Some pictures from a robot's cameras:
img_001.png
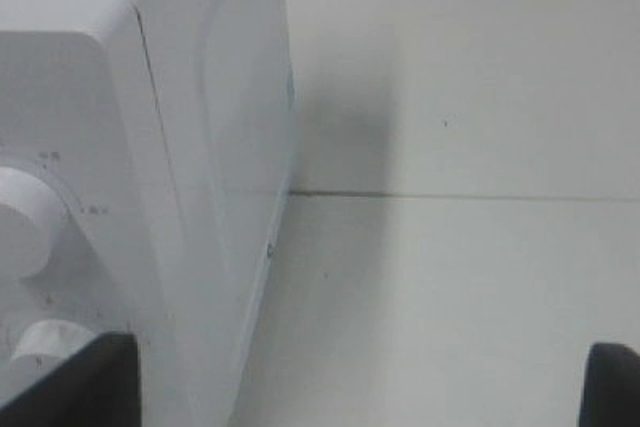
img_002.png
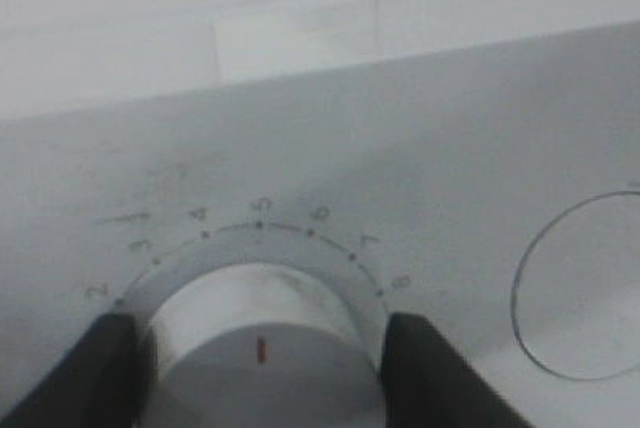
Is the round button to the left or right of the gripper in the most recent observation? right
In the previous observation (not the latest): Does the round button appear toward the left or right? left
